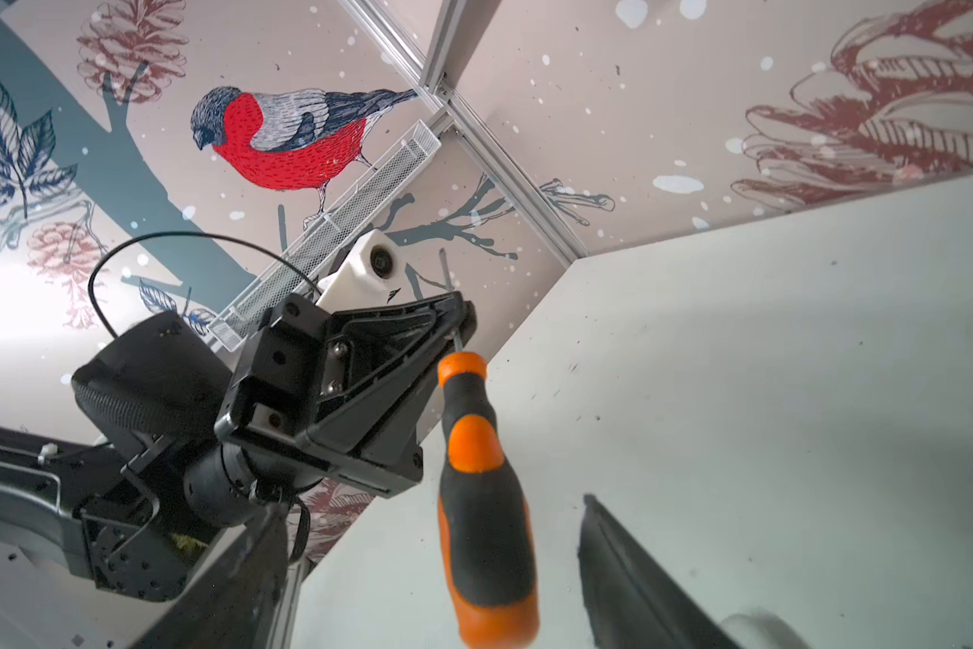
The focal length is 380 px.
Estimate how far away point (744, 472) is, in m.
0.236
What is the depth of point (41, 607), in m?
0.316
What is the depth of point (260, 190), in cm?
68.5
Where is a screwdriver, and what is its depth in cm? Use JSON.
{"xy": [487, 547], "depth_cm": 9.3}
